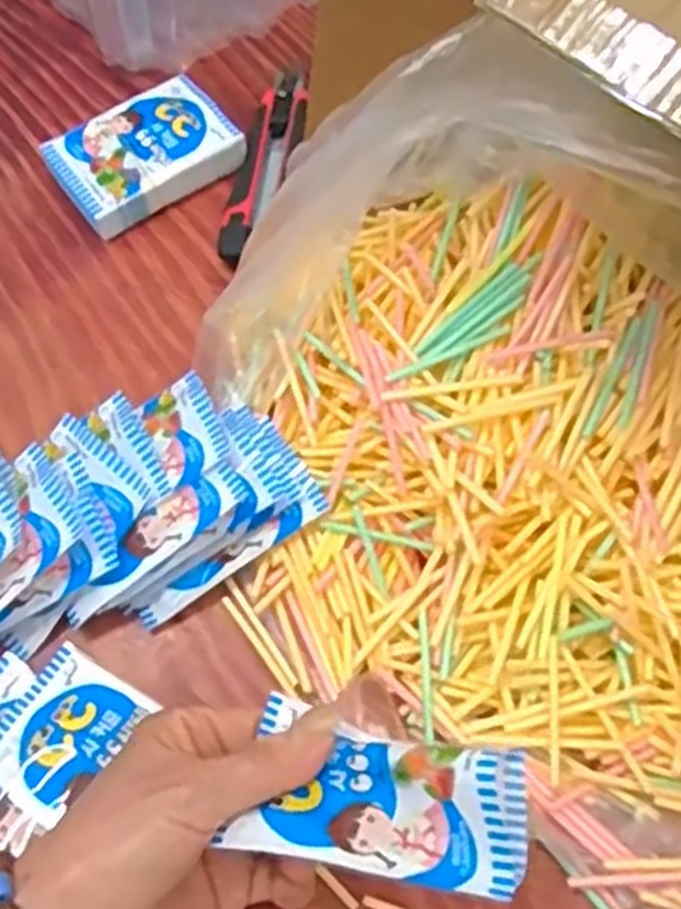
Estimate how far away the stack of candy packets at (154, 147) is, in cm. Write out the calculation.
Edges: (67, 196), (222, 111)
Real size: about 10.9 cm
Apparent size = sqrt((222 - 67)^2 + (196 - 111)^2) = 177 px
Focal length: about 910 px
Depth = focal length * real size / apparent size = 910 * 10.9 / 177 = 56.0 cm
